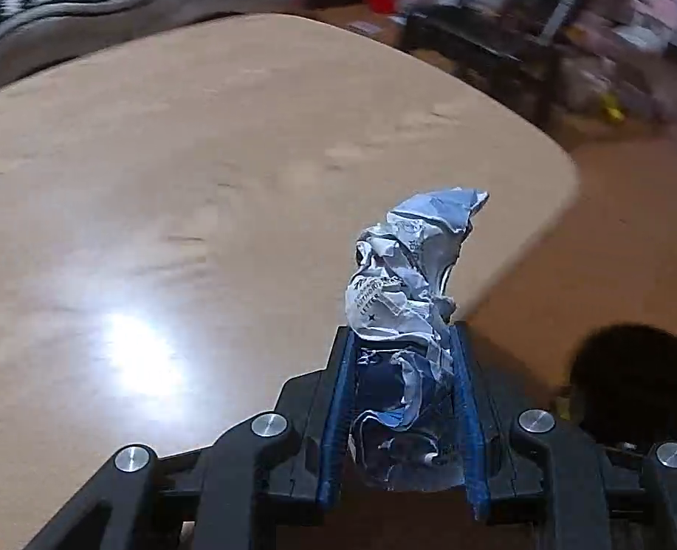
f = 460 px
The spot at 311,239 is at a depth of 26.6 centimetres.
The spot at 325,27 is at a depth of 52.7 centimetres.
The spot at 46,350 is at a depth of 20.4 centimetres.
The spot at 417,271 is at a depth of 13.7 centimetres.
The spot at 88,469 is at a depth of 16.6 centimetres.
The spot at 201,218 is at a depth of 27.5 centimetres.
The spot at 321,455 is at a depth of 7.6 centimetres.
